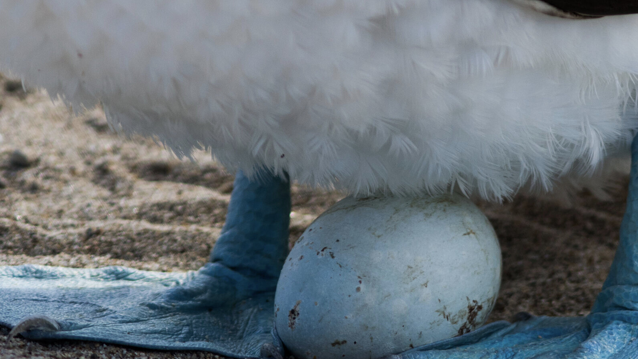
> What's the grasp width for the speckled egg near x=386, y=277 (centimetres)?
4.0 centimetres
> How far into the scene is the speckled egg near x=386, y=277, counting from the camera (centimetres)?
34.4 centimetres
> What is the longest measurement of the speckled egg near x=386, y=277 (centimetres)?
6.0 centimetres
